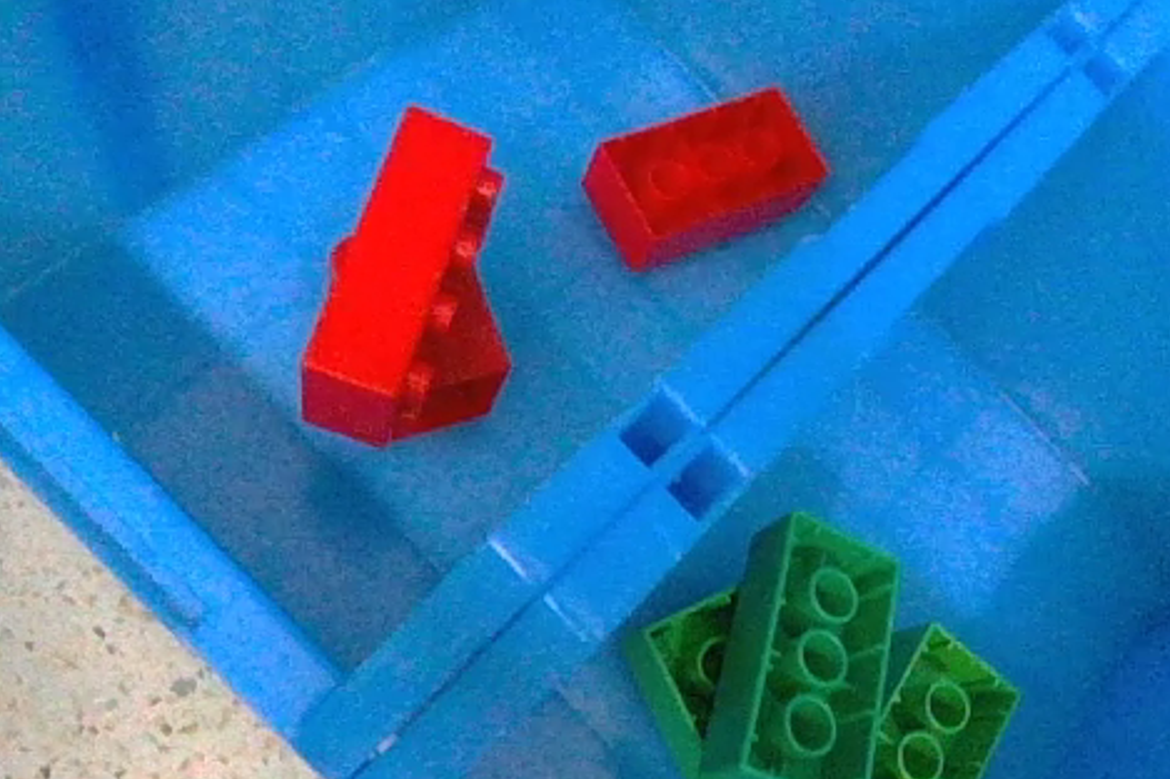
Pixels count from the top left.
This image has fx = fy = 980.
I'm curious how wide the red lego seen at [707, 176] is. (Unit: inches) Answer in a sentence.
To fit around the red lego seen at [707, 176], the fingers should spread 1.4 inches.
Checking: how far is the red lego seen at [707, 176] from the blue tray seen at [1106, 398] in inches? Answer in a sentence.
Measured in 3D, the distance from the red lego seen at [707, 176] to the blue tray seen at [1106, 398] is 5.2 inches.
How long do you think the red lego seen at [707, 176] is in inches? Answer in a sentence.
Tip to tip, the red lego seen at [707, 176] measures about 2.6 inches.
